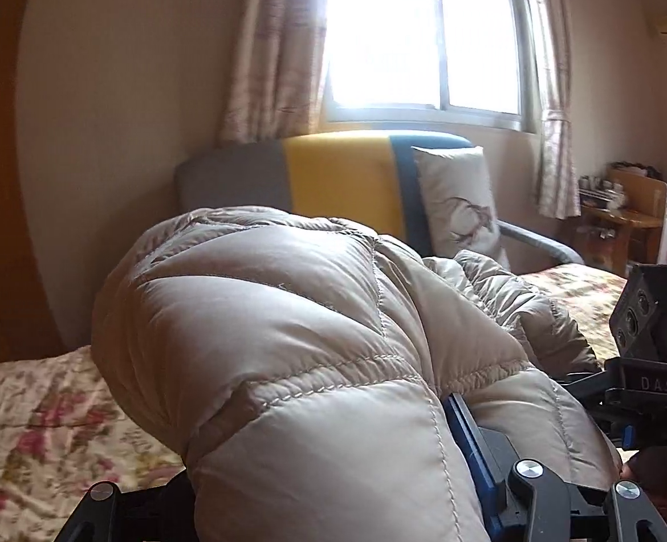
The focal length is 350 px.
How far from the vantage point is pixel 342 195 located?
1.174 metres

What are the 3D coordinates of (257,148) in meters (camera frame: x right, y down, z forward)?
(-0.257, -0.415, 1.122)

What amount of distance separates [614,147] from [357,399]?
2.612m

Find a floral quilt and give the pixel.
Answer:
(23, 449)

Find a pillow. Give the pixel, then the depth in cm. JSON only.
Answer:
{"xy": [462, 210], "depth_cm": 115.0}

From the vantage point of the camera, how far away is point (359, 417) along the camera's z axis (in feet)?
0.225

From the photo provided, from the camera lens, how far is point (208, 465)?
0.205 ft

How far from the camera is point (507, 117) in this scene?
1.638m

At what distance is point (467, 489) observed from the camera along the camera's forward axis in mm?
67

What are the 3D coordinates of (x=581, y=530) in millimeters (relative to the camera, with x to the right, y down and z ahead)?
(61, 63, 53)

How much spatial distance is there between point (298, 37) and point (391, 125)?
591 millimetres

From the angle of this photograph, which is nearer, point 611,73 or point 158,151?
point 158,151

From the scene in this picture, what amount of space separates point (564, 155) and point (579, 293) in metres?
1.300

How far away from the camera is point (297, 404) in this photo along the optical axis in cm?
6.7

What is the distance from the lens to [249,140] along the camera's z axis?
4.024 ft

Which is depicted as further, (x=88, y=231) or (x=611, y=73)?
(x=611, y=73)

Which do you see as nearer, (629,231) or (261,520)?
(261,520)

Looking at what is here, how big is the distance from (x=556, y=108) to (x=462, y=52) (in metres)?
0.563

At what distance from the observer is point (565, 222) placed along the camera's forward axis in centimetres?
178.7
